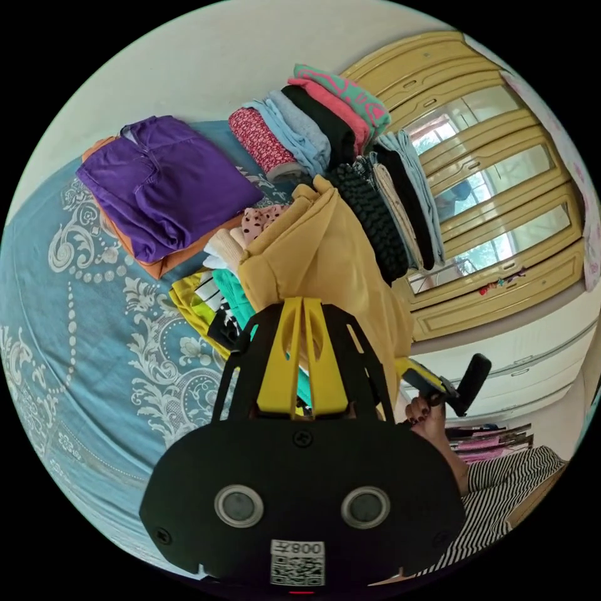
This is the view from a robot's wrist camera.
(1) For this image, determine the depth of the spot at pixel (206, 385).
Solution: About 23.4cm
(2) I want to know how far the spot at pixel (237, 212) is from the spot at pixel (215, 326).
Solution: About 22.3cm
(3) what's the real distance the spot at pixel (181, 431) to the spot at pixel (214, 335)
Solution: About 16.4cm
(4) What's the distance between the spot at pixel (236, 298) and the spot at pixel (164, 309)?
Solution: About 14.6cm
